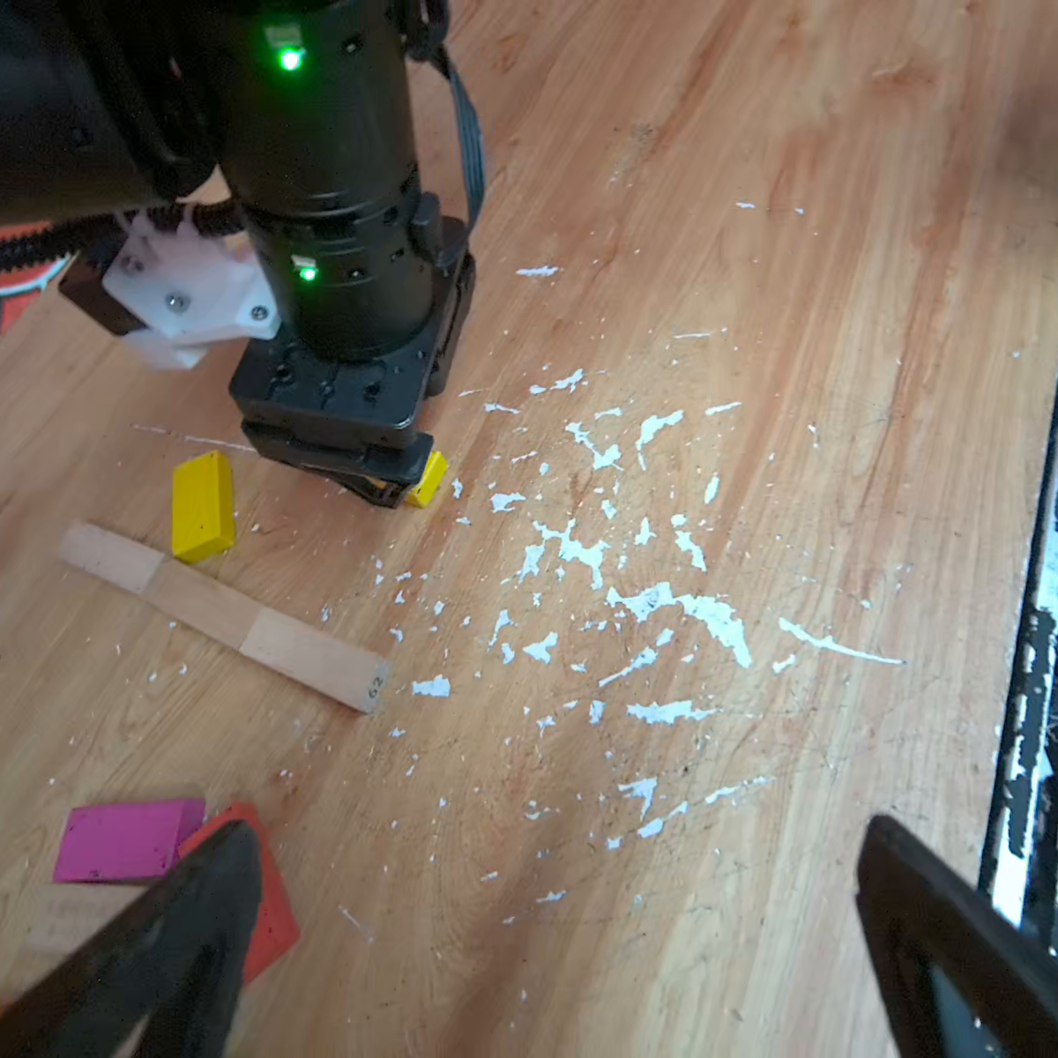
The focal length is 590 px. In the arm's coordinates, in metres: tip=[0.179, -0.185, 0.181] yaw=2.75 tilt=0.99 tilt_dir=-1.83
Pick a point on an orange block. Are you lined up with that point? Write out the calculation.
Orange block: at (274, 938)
Where the gripper would land, going straight down: (641, 854)
Offset right in the image ~ -0.149 m
Offset up in the image ~ -0.027 m
Image right, in the arm's axes = (cos(yaw), sin(yaw)) = (cos(2.75), sin(2.75)) = (-0.924, 0.382)
Image up, in the arm's axes = (-sin(yaw), cos(yaw)) = (-0.382, -0.924)
Move = offset right * image right + offset up * image up = -0.149 * (-0.924, 0.382) + (-0.027) * (-0.382, -0.924) = (0.148, -0.032) m
Goal = tip + move = (0.179, -0.185) + (0.148, -0.032) = (0.327, -0.217) m
Distance to move = sqrt(0.148**2 + (-0.032)**2) = 0.151 m
Lined up (within 0.02 m)? 0.151 >= 0.02, so no
